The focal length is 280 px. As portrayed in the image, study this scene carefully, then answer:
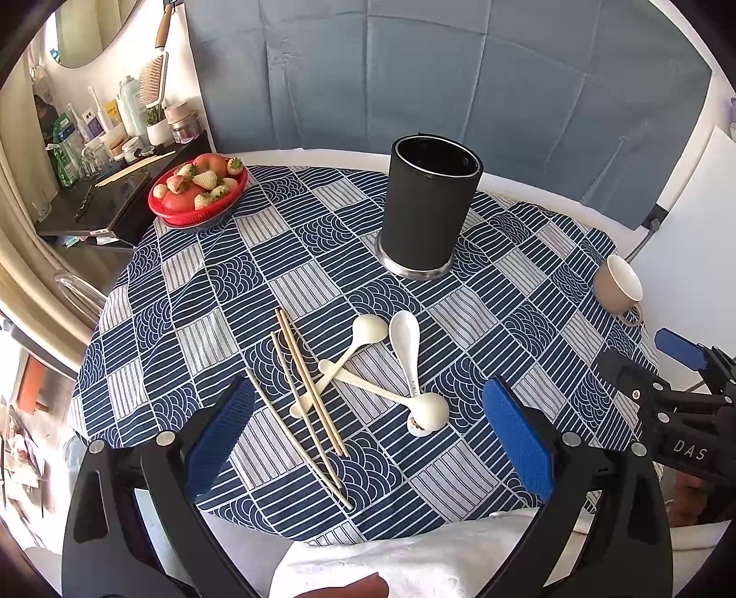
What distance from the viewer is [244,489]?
227mm

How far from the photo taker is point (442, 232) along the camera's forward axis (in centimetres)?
32.3

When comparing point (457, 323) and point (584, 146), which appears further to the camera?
point (584, 146)

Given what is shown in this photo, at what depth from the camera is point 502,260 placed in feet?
1.363

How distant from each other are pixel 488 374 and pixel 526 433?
26.5cm

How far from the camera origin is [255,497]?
222 mm

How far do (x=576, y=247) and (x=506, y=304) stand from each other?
0.836 ft

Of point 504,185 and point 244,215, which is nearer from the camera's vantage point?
point 244,215

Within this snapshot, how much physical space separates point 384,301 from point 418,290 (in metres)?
0.050

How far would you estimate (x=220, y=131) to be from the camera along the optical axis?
0.523 meters

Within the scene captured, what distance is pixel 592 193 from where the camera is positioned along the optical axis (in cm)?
49.3

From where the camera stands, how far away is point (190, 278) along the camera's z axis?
368 millimetres

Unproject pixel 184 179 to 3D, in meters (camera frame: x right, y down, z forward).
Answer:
(-0.279, -0.184, 0.339)

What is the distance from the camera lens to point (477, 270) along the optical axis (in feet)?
1.294

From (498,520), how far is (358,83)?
27.13 inches

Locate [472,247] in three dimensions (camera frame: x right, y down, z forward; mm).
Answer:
(167, -83, 423)

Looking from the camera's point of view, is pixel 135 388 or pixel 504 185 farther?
pixel 504 185

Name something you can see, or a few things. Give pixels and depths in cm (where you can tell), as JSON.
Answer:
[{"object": "blue patterned tablecloth", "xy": [207, 285], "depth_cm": 35.9}, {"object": "tall black utensil holder", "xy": [429, 209], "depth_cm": 29.2}, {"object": "beige cup", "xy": [616, 285]}]
